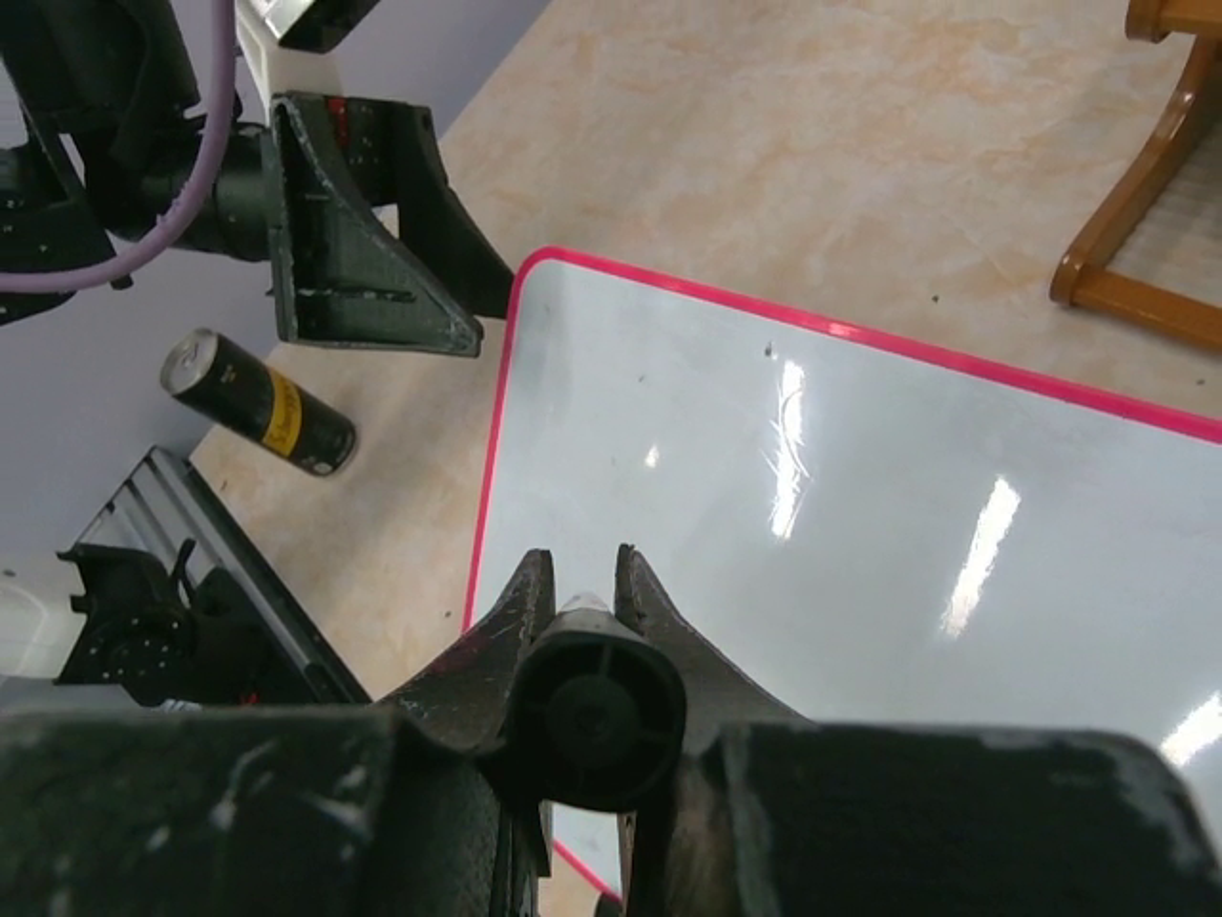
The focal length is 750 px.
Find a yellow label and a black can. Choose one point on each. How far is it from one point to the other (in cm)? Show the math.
Yellow label: at (281, 434), depth ≈ 56.6 cm
Black can: at (210, 373), depth ≈ 51.0 cm
Offset across the image ≈ 4.6 cm
Depth offset = 56.6 − 51.0 = 5.6 cm
Total distance = √(offset across the image² + depth offset²) = √(4.6² + 5.6²) = 7.2 cm
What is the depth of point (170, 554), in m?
0.679
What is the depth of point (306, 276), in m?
0.318
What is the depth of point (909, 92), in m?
0.525
